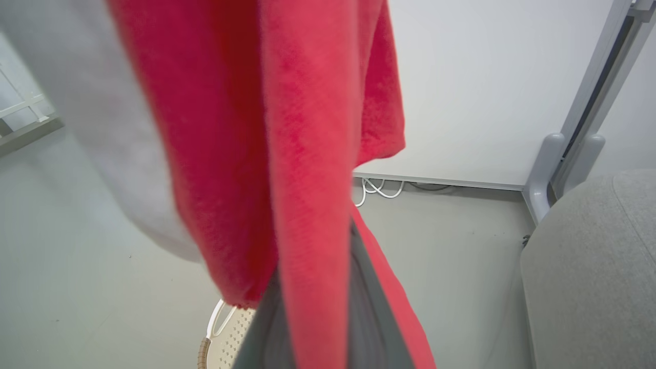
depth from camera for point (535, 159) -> 0.609 metres
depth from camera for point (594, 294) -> 0.258 metres
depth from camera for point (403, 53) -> 0.552 metres
